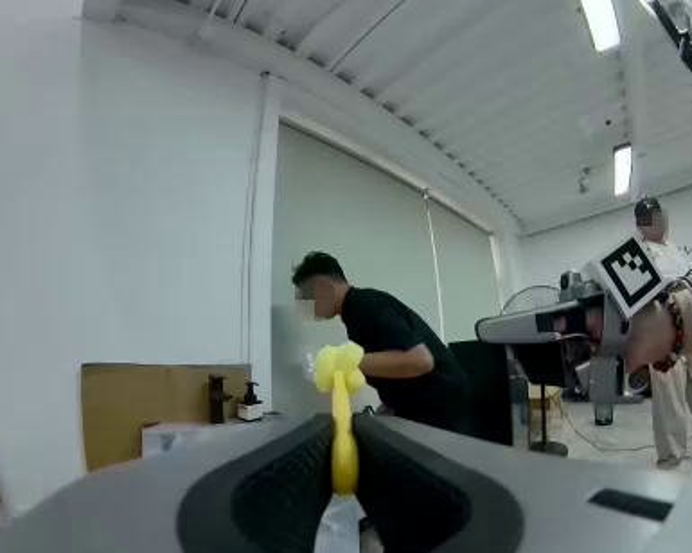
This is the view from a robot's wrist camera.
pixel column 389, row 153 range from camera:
92.0 inches
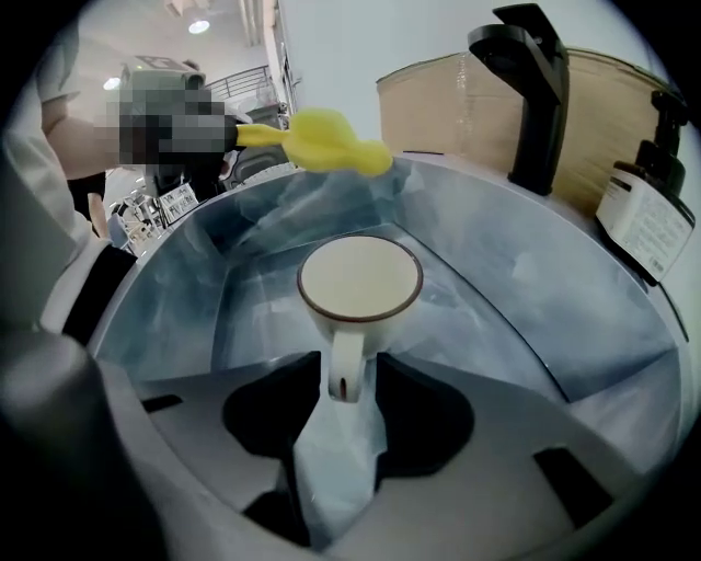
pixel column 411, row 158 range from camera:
8.9 inches
